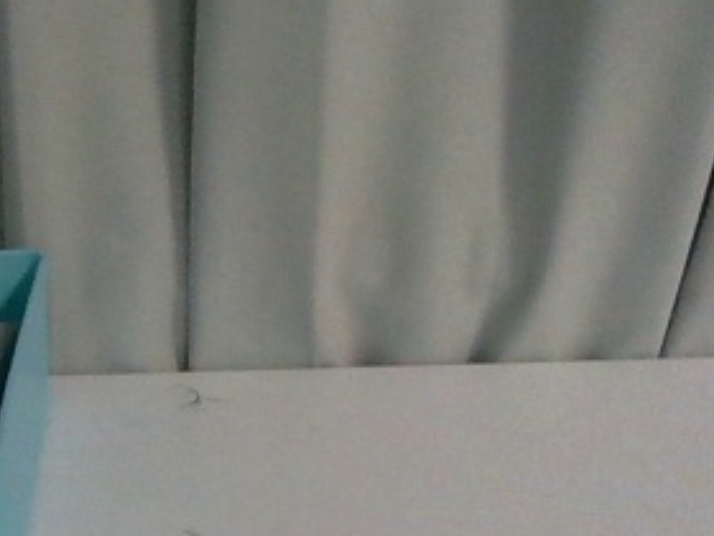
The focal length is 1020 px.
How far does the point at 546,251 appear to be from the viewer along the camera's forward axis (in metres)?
0.681

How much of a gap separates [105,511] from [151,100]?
242mm

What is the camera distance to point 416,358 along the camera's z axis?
716mm

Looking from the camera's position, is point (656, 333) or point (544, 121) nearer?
point (544, 121)

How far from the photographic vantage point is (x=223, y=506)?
548 mm

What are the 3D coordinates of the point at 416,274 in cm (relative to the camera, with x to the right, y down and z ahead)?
(3.7, 0.6, 68.1)

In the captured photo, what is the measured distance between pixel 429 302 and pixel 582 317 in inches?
4.18

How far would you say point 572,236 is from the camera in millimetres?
676

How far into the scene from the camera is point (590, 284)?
70.2 centimetres

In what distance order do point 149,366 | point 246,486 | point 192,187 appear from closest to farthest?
1. point 246,486
2. point 192,187
3. point 149,366

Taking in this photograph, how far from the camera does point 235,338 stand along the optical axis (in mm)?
682

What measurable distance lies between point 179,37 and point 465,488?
0.305 meters

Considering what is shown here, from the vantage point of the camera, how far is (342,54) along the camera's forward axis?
591 mm

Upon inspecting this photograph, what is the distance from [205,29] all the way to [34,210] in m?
0.148

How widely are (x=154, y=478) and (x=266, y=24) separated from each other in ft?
0.855

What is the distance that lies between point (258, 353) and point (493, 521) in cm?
20.9

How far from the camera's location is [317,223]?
0.639 meters

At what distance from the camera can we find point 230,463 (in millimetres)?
588

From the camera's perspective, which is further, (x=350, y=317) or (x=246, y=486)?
(x=350, y=317)

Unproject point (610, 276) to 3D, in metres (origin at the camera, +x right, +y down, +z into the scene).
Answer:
(0.162, 0.008, 0.703)

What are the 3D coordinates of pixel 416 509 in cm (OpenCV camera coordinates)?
(3.3, 13.3, 56.1)

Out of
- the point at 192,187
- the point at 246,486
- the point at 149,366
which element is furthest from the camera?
the point at 149,366

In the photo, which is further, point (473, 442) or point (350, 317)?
point (350, 317)
